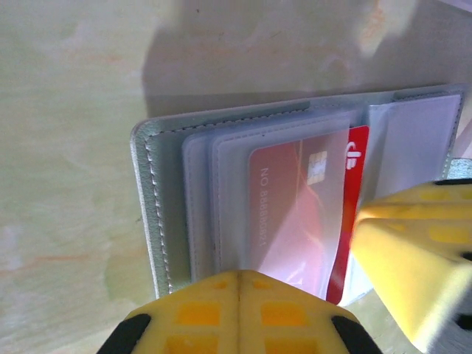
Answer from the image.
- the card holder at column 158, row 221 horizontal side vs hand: left
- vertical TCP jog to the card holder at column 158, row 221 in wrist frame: up 2.1 centimeters
